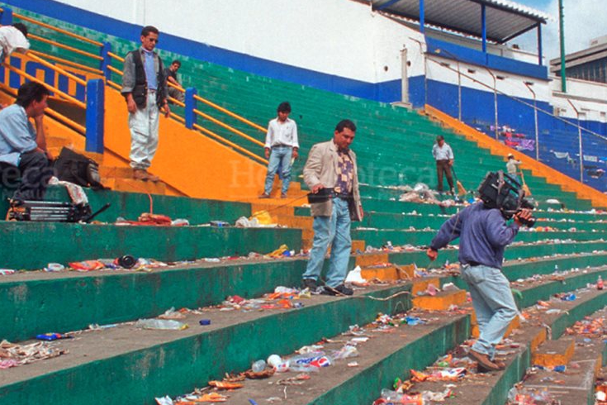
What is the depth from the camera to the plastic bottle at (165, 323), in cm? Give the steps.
Opposite edges: (136, 323), (187, 325)
Real size parallel to the image plane ≈ 28.3 cm
Apparent size = √((187 - 136)² + (325 - 323)²) = 51 px
Focal length ≈ 640 px
Depth = focal length × real size / apparent size = 640 × 28.3 / 51 = 355.1 cm
